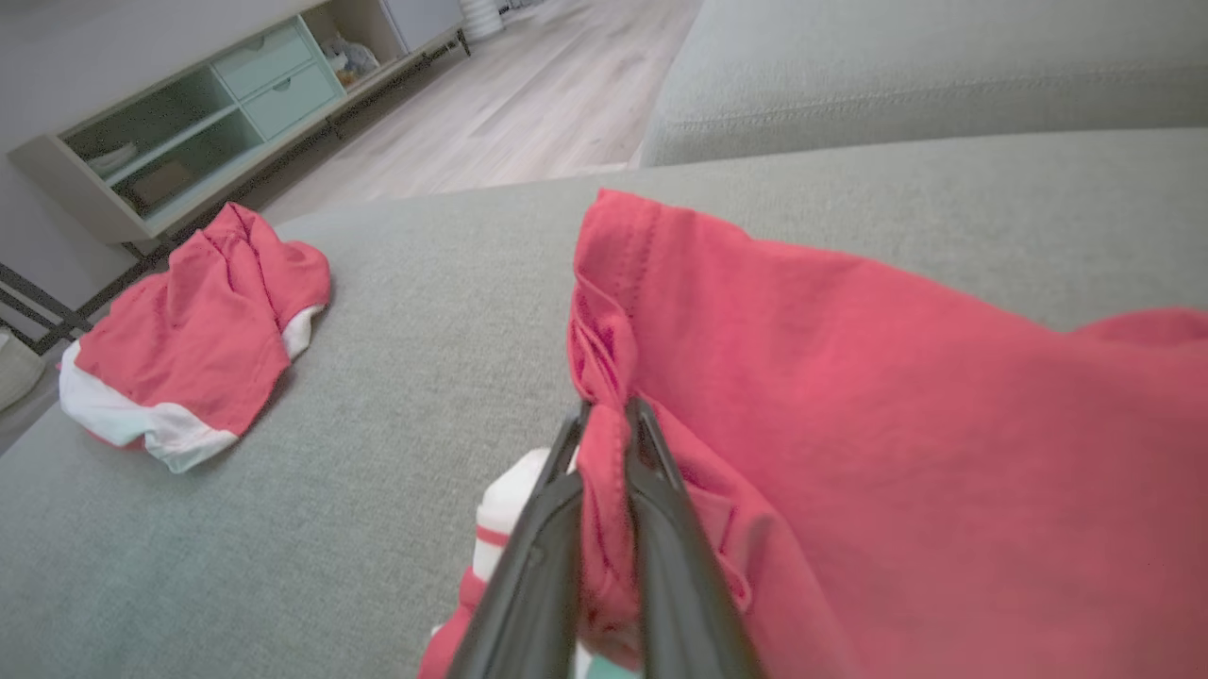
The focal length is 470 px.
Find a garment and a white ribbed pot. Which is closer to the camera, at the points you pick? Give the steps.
Garment: pixel (174, 369), depth ≈ 26.1 cm
White ribbed pot: pixel (484, 24), depth ≈ 268.2 cm
Compare the depths: 26.1 < 268.2
Closer to the camera: garment
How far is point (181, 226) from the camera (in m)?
1.541
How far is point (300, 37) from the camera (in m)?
1.765
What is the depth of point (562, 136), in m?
1.395
